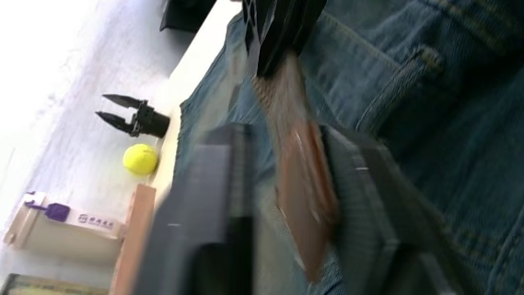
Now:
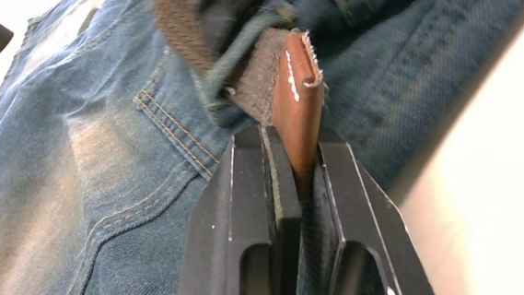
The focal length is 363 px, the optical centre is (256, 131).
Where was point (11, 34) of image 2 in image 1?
[168, 119]
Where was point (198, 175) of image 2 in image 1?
hidden
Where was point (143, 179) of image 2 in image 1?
hidden
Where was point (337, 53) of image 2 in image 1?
[497, 86]
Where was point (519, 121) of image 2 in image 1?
out of view
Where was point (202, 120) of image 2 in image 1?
hidden
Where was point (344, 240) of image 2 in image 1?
on the gripper
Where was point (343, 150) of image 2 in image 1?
on the gripper
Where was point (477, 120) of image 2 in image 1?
out of view
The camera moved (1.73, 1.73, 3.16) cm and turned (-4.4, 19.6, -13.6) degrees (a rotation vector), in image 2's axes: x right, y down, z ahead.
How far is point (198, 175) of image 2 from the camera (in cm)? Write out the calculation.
In image 1: hidden, so can't triangulate
Estimated depth ≈ 16.6 cm
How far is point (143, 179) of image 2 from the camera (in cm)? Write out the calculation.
In image 1: hidden, so can't triangulate
Estimated depth ≈ 18.6 cm
